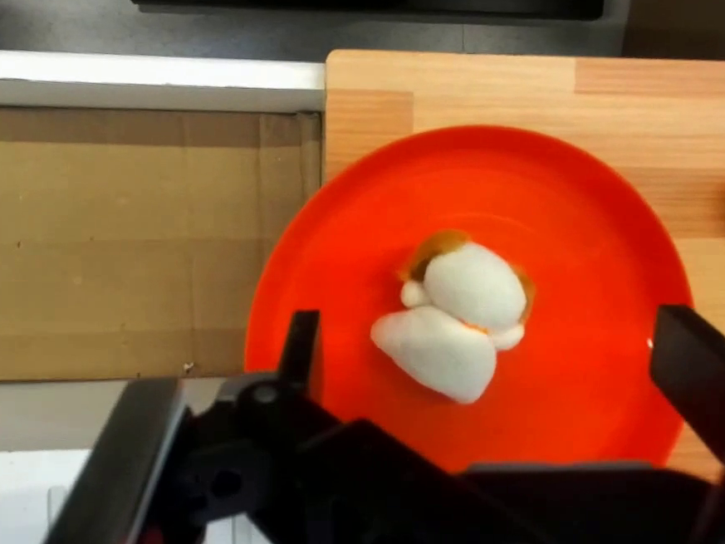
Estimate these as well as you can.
Question: Let me know the depth of the spot at (540, 300). Give it in centimeters. Answer in a sentence.
Answer: Its depth is about 26.9 centimeters.

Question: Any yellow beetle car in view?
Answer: no

Question: Tell me how far into the scene the orange plate at (578, 369) sits, measured from the camera. Give it in centimeters. Tell me briefly.
Answer: Depth: 27.3 centimeters.

Question: How far does the camera sit from the spot at (189, 483) (centimeters)? Answer in a sentence.
Answer: I'd estimate 10.2 centimeters.

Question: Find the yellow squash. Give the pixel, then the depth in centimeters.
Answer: This photo doesn't show any yellow squash.

